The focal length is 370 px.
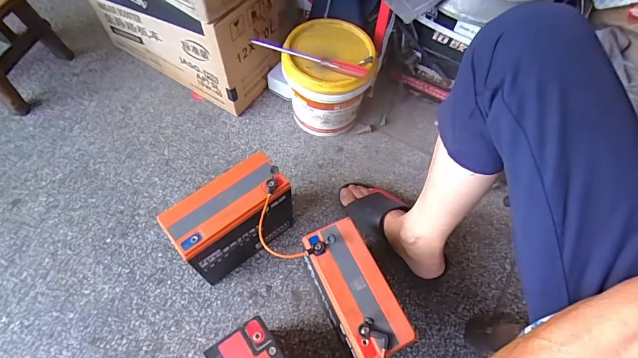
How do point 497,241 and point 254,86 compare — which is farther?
point 254,86

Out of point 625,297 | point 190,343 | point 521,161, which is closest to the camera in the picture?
point 625,297

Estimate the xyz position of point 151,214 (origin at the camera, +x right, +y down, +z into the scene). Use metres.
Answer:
(-0.322, 0.067, 0.711)

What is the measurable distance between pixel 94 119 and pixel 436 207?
2.478ft

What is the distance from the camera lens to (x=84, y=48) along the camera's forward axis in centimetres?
95.0

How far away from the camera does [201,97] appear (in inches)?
33.62

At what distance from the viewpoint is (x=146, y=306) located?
62.2cm

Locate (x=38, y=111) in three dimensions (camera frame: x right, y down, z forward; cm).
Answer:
(-63.2, -15.2, 83.5)

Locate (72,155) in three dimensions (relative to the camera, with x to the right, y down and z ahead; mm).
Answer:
(-515, -49, 776)

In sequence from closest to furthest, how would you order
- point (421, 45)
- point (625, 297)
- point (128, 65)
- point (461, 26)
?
point (625, 297), point (461, 26), point (421, 45), point (128, 65)

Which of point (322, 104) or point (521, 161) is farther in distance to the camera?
point (322, 104)

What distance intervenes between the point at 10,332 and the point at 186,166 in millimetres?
393

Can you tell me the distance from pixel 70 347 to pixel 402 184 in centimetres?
64.7

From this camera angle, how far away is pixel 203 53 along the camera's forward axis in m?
0.710

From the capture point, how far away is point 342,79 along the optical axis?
2.150 ft

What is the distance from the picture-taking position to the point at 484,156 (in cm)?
39.9

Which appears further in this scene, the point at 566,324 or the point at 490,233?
the point at 490,233

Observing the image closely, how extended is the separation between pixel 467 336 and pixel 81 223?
0.725 metres

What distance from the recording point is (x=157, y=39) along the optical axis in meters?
0.789

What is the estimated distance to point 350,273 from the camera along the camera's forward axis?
1.596ft

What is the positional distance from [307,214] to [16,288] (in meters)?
0.517

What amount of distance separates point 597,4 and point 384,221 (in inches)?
23.34

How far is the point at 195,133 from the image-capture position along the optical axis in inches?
31.80
